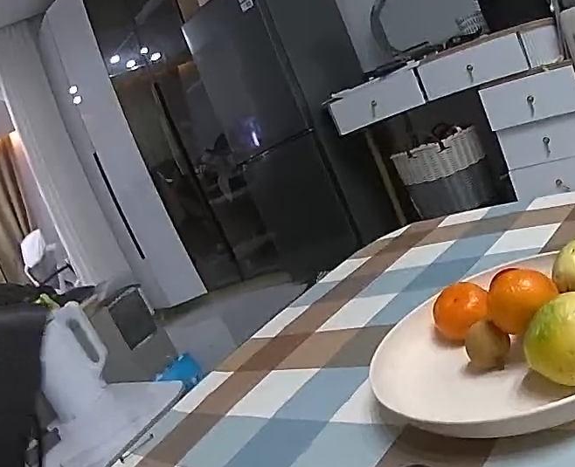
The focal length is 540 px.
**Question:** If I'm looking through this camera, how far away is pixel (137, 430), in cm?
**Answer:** roughly 86.7 cm

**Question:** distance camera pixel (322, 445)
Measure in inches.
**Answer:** roughly 13.0 in

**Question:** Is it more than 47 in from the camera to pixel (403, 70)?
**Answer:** yes

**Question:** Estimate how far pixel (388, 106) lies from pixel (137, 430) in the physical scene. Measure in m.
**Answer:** roughly 1.654 m

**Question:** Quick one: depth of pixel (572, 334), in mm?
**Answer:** roughly 234 mm

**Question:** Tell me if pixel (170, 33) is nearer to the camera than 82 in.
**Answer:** no

